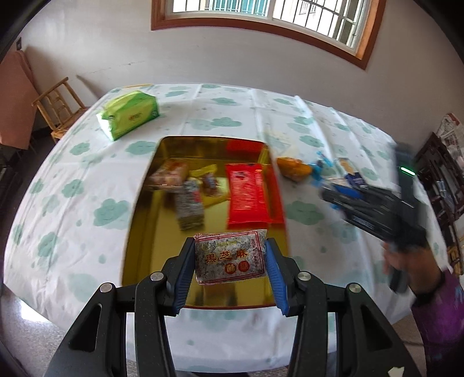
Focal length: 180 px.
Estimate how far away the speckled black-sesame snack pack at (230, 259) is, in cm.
12.2
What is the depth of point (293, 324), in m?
0.171
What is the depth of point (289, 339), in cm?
15.9
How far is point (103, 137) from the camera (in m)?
0.326
